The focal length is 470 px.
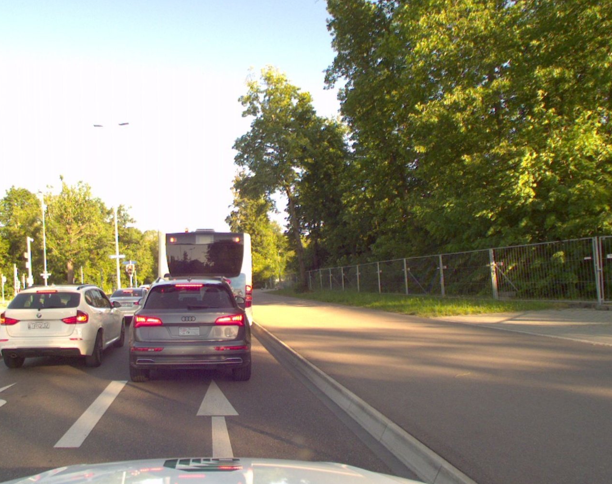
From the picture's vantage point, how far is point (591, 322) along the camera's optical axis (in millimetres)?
12052

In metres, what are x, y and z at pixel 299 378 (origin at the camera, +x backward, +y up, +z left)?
(-7.32, -2.10, 0.13)

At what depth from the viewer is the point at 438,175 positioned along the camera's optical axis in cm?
2447

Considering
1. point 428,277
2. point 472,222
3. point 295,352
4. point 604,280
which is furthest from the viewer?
point 428,277

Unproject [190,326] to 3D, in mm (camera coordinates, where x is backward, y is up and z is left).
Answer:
(-6389, -1185, 1648)

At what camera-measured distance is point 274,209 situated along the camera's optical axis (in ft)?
148

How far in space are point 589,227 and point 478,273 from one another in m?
4.60

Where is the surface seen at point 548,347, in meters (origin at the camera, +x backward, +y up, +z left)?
(-8.74, -1.76, -3.82)

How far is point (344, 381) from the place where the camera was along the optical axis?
6.39 m

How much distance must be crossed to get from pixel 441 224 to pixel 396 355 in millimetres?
13970

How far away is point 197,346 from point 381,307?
1376cm

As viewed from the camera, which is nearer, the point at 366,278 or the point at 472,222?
the point at 472,222

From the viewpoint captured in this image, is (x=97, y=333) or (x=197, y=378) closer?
(x=197, y=378)

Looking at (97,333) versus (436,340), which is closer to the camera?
(97,333)

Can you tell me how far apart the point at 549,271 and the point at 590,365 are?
12.2m

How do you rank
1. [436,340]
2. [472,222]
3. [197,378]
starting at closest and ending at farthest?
[197,378]
[436,340]
[472,222]

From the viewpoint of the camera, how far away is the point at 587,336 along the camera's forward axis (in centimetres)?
993

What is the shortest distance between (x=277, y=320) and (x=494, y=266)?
946 cm

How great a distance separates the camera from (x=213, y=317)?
21.1 feet

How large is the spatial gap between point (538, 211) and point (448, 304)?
4871 millimetres

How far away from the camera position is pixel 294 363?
336 inches

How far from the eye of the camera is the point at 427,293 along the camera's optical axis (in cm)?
2245

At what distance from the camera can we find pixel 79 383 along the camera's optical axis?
258 inches
